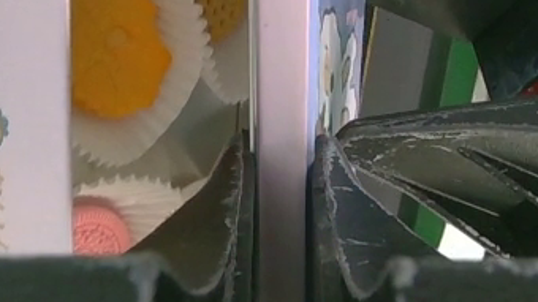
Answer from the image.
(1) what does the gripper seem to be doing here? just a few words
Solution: gripping a pale, box-like item
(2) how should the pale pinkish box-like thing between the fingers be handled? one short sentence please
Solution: grip it gently by its sides so it doesn't get dented or crushed.
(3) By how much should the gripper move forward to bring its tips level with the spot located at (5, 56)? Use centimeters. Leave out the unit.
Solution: 1.4
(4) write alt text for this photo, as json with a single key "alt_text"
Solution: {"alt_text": "scuffed black gripper fingers on either side of a pale pinkish box-like item, with cookie-like treats in white paper cups to the left"}
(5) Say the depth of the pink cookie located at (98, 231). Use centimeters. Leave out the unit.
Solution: 20.2
